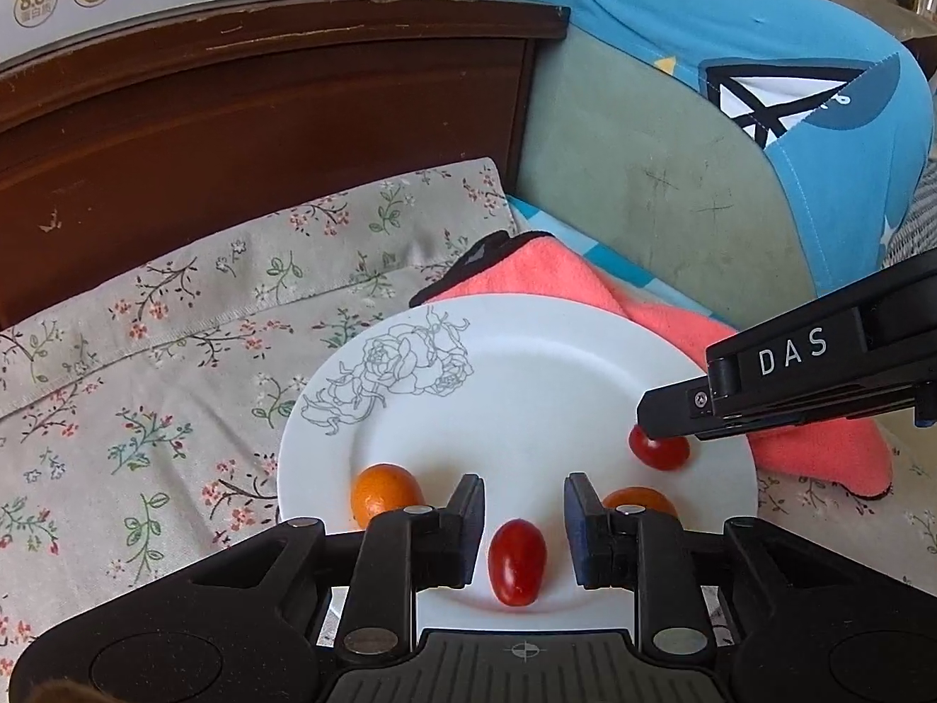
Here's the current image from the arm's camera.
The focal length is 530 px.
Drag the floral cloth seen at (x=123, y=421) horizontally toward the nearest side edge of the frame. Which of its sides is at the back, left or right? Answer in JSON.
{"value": "right"}
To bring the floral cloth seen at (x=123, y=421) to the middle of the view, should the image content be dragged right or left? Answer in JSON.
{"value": "right"}
